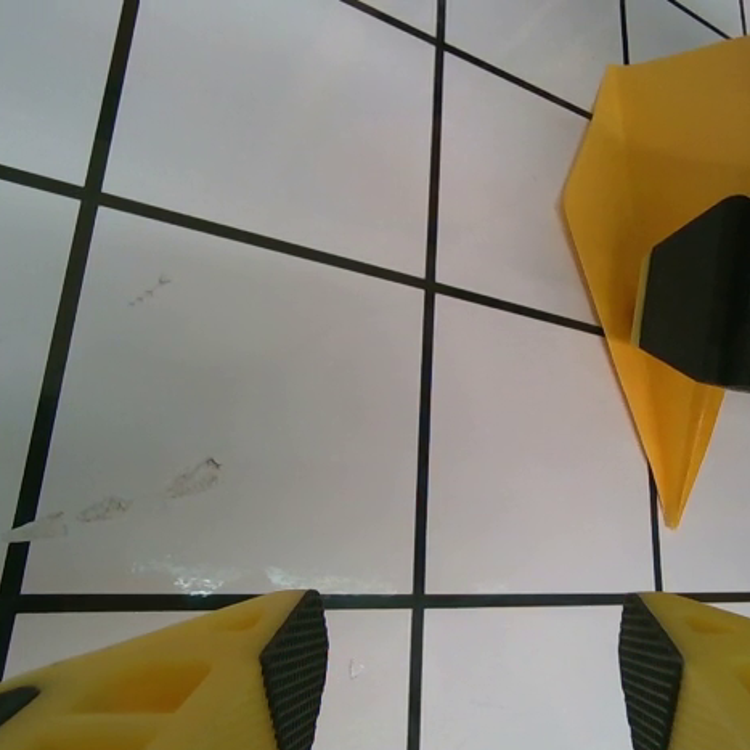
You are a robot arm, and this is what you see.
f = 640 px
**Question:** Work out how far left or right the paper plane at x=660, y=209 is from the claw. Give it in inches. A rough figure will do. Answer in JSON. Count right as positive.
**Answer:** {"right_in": 3}

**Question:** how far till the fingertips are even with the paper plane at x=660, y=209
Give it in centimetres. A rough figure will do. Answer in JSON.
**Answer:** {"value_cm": 20}

